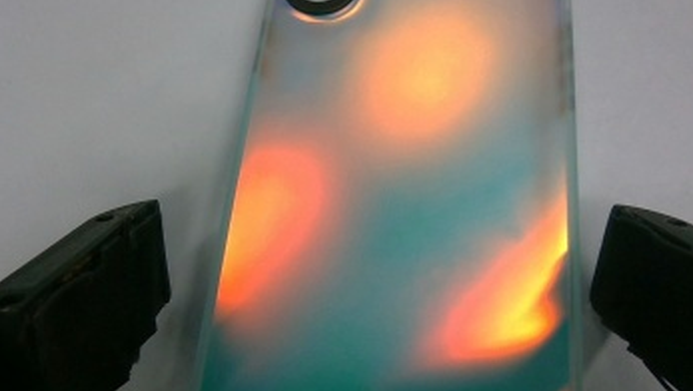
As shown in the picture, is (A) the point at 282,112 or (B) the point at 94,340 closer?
(B) the point at 94,340

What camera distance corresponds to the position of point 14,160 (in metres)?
0.11

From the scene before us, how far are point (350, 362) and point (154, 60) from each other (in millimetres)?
91

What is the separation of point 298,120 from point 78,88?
0.194ft

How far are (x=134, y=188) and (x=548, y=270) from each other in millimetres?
97

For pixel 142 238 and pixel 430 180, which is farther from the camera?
pixel 430 180

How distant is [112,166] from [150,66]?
0.03 metres

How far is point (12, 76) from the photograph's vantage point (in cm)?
11.3

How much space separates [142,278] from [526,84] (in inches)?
3.81

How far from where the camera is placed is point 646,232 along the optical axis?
2.82 inches

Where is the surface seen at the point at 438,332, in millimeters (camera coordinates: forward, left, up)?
(82, -17, -26)

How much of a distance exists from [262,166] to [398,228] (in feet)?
0.12

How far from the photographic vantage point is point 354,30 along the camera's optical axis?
113 millimetres

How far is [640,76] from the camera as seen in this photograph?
109 millimetres

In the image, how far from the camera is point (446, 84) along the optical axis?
0.11m

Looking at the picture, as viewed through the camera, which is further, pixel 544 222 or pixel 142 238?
pixel 544 222

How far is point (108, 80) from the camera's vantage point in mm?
112

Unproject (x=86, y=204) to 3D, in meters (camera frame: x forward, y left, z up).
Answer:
(0.102, 0.063, -0.002)

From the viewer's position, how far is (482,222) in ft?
0.32

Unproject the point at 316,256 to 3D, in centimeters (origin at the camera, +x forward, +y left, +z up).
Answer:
(8.8, 0.6, -1.3)

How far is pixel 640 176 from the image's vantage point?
101mm
